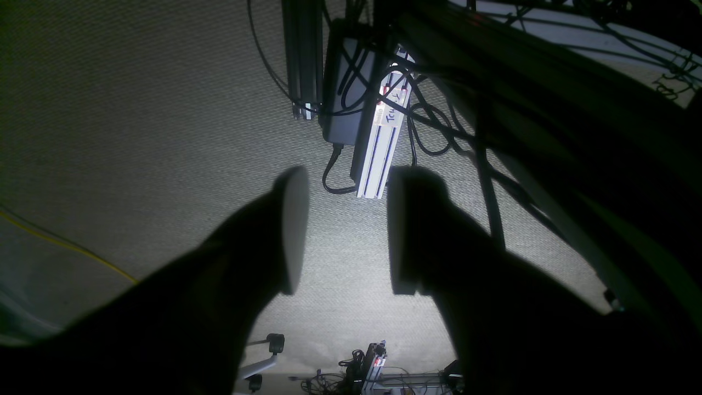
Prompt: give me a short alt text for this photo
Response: a gripper's view of a grey surface with metal profiles and messy black cables.

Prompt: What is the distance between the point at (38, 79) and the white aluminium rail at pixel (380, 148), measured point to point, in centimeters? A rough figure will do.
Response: 72 cm

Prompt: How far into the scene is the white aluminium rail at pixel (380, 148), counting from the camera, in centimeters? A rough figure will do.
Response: 65 cm

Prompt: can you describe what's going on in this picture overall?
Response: two dark, blurry gripper fingers reach in from the bottom over a plain greyish surface. past them there are metal rails, a dark box and a lot of tangled black cables, with a big dark shape filling the right side. more hardware and wires show up along the bottom edge.

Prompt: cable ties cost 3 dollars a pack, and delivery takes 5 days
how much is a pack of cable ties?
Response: a pack of cable ties is 3 dollars.

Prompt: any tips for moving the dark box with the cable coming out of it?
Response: lift it gently, don't tug the cable

